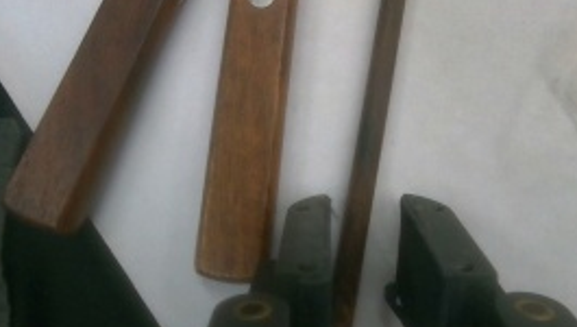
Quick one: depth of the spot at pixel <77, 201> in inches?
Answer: 4.0 inches
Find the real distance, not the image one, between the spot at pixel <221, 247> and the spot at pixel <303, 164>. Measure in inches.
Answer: 1.1 inches
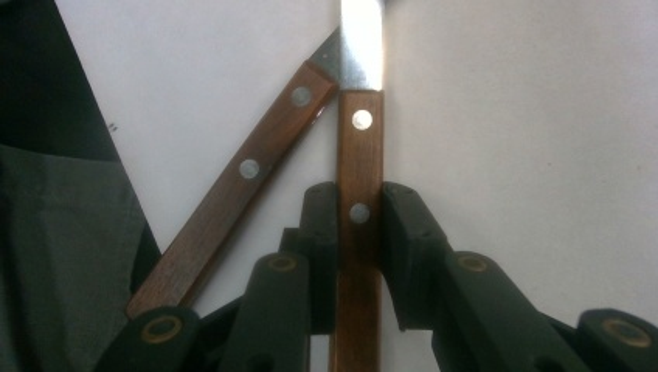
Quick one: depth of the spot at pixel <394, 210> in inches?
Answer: 3.1 inches
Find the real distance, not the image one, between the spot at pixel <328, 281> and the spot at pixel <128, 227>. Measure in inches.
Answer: 6.1 inches
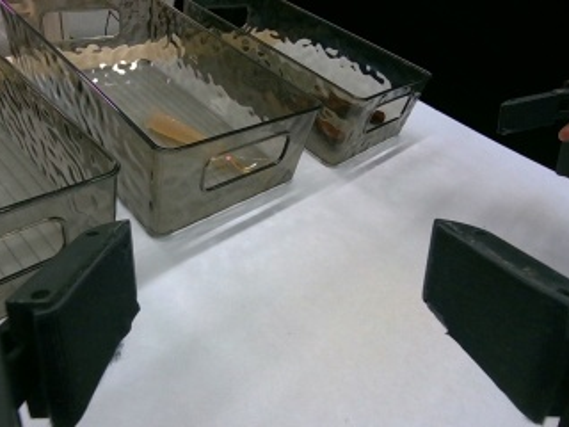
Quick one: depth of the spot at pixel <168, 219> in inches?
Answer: 10.2 inches
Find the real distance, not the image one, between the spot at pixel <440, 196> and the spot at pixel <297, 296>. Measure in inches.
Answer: 8.6 inches
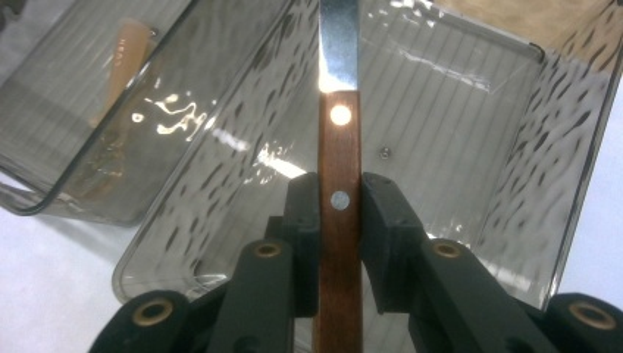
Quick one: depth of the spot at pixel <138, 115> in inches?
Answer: 6.2 inches
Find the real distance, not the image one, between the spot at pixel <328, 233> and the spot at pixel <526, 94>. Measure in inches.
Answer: 8.5 inches
